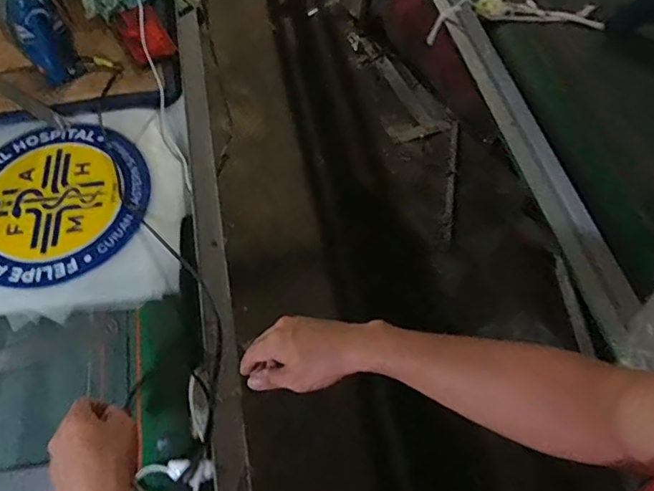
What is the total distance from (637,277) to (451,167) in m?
1.25

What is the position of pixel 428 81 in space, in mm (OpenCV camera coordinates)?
(386, -633, 2073)

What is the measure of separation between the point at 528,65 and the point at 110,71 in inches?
28.51

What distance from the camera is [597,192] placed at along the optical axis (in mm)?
803

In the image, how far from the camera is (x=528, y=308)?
5.369 ft

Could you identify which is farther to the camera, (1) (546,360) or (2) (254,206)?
(2) (254,206)

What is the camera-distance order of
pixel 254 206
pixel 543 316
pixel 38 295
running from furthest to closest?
1. pixel 254 206
2. pixel 543 316
3. pixel 38 295

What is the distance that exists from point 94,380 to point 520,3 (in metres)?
0.97

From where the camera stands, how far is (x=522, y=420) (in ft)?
1.62

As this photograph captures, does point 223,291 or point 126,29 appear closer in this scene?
point 223,291

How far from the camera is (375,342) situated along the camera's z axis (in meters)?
0.54

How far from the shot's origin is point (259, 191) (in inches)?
72.83

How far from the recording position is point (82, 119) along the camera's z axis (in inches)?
33.93

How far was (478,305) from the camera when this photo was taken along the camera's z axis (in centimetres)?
169.2

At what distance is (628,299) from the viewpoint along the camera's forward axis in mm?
717

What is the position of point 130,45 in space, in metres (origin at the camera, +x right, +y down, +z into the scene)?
(-0.360, -0.365, 0.935)

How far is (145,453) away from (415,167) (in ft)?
4.94

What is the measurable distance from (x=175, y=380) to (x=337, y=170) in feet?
4.30

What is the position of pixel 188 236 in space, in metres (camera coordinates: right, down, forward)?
(-0.199, -0.014, 0.752)

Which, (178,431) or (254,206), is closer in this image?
(178,431)

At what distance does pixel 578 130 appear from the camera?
2.824 feet

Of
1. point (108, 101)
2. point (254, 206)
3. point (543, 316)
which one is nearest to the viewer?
point (108, 101)

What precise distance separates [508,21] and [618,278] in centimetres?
52.5
